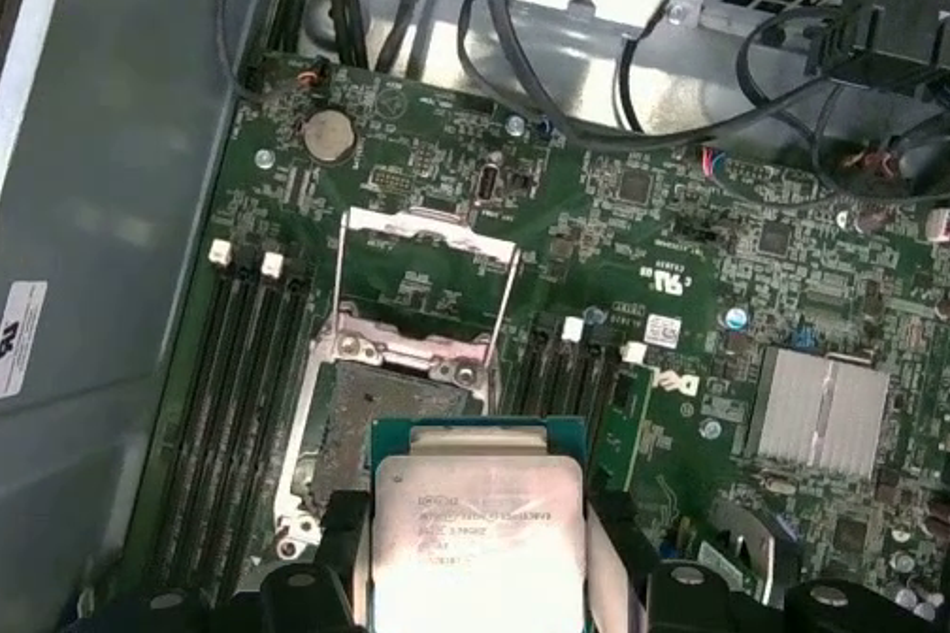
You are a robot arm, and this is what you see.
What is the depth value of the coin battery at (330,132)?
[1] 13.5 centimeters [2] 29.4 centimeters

[2]

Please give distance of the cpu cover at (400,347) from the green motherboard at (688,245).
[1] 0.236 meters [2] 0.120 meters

[2]

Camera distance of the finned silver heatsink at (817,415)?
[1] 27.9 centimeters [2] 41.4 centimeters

[1]

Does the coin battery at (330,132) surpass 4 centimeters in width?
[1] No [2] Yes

[1]

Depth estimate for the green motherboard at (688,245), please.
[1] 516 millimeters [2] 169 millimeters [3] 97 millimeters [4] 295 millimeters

[4]

